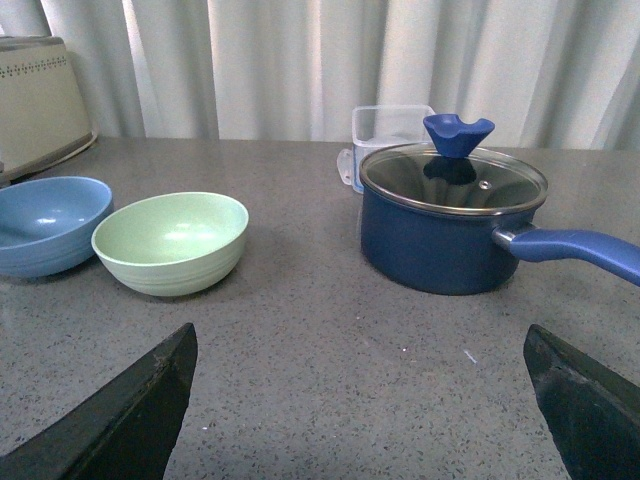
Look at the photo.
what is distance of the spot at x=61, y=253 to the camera 13.9 in.
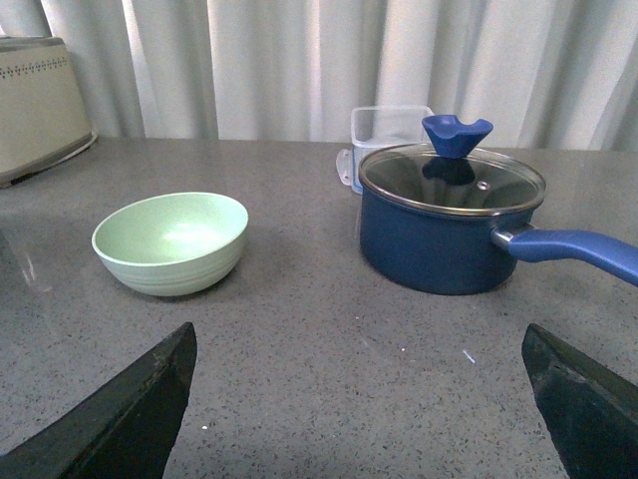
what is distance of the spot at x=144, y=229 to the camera 15.8 in.
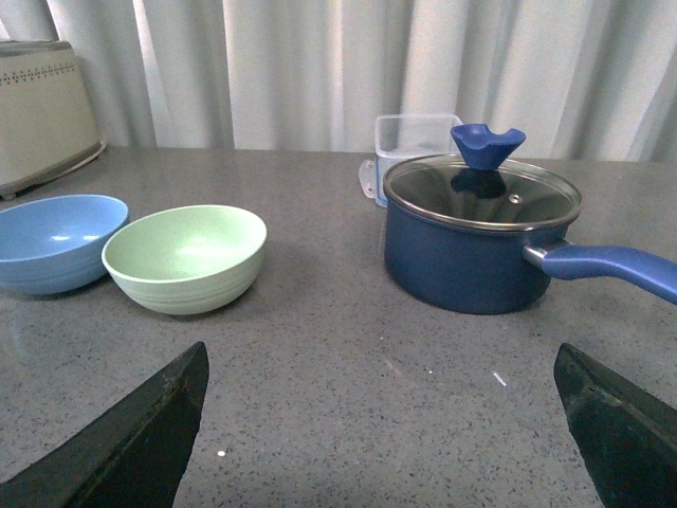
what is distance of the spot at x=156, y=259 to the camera 15.8 in.
